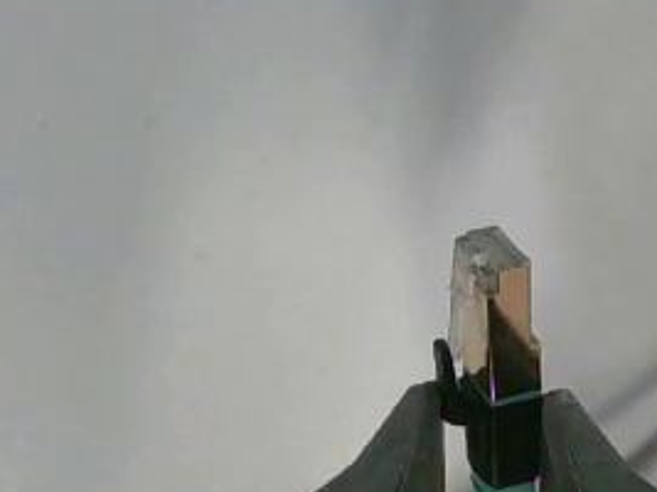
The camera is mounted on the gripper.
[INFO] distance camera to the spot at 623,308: 20.4cm
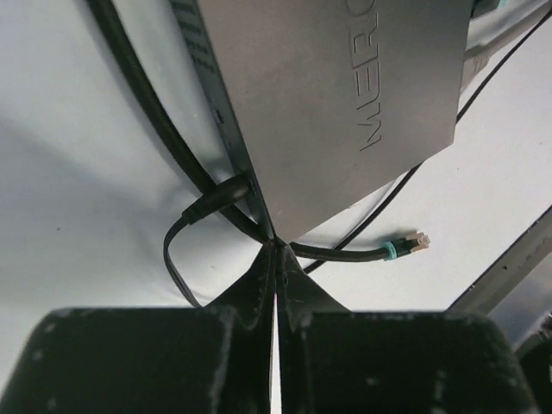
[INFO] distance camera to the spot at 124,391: 3.0cm
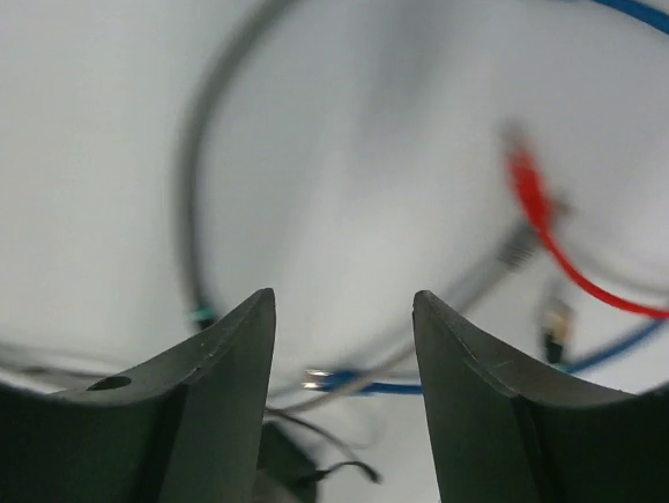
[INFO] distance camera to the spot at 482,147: 21.5cm
